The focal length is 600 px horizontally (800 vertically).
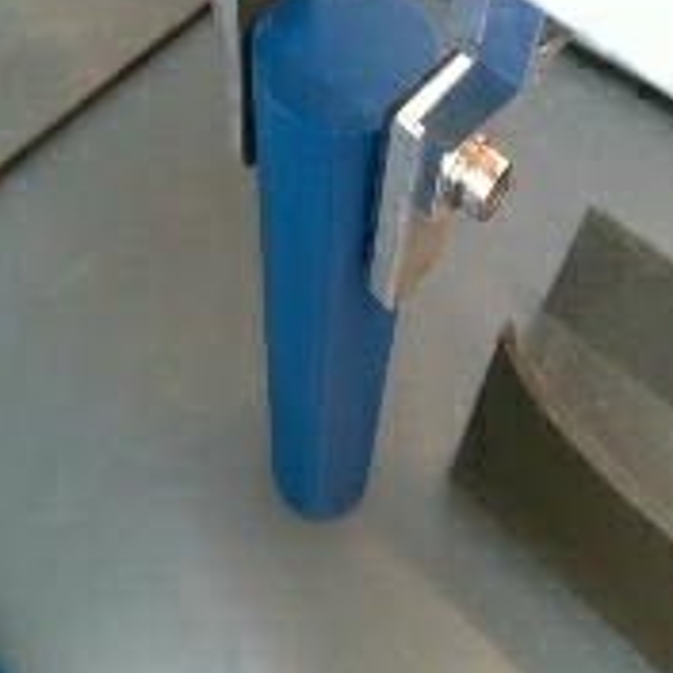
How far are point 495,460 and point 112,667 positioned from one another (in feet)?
0.487

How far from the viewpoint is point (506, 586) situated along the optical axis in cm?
23.2

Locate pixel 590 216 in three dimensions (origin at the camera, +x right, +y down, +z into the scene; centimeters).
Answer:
(11.0, -4.0, 26.8)

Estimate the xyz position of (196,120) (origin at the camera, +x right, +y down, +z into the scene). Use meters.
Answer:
(-0.080, -0.093, 0.334)

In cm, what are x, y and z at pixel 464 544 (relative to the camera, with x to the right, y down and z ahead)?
(4.9, 6.1, 23.8)

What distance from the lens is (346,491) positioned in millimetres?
234

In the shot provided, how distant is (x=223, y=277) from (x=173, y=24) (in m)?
0.153

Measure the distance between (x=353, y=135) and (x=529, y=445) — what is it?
116mm

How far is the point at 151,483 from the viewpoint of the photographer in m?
0.240

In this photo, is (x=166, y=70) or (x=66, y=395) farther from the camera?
(x=166, y=70)

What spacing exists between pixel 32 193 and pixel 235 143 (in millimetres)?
198

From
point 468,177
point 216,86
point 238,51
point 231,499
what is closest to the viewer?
point 468,177

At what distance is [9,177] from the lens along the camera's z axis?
30.8 cm

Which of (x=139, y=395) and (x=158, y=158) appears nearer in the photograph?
(x=139, y=395)

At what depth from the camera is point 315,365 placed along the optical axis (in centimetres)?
17.9

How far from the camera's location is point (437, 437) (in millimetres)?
257

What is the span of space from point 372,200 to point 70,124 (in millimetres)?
257

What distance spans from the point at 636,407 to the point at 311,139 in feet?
0.637

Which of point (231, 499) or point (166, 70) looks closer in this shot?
point (231, 499)

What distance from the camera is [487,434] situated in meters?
0.218

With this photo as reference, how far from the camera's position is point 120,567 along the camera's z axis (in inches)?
8.85

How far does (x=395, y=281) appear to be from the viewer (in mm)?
140

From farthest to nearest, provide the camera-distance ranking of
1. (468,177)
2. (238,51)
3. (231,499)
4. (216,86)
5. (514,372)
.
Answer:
(216,86) > (231,499) > (514,372) > (238,51) > (468,177)
